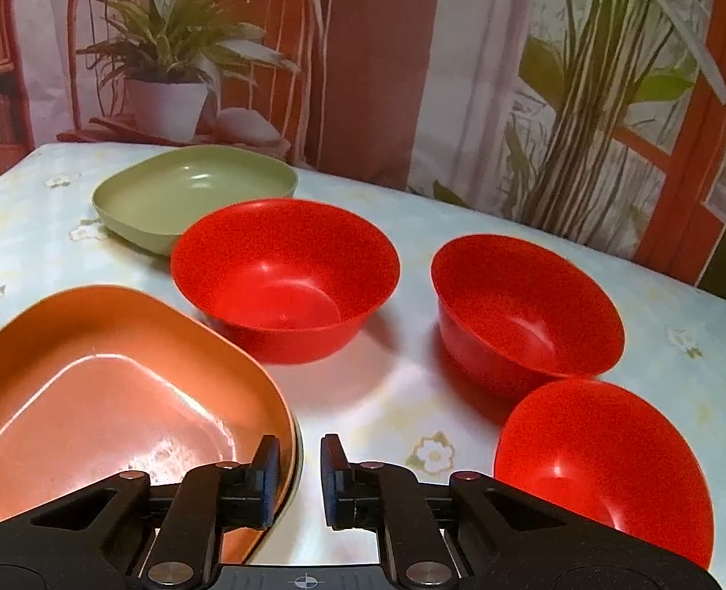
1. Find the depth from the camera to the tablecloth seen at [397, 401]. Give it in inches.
8.9
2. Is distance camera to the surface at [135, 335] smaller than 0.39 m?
yep
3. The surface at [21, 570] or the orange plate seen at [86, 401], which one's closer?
surface at [21, 570]
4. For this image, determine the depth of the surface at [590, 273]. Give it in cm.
36.7
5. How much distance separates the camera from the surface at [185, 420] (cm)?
16.1
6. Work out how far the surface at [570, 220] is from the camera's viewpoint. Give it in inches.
18.4
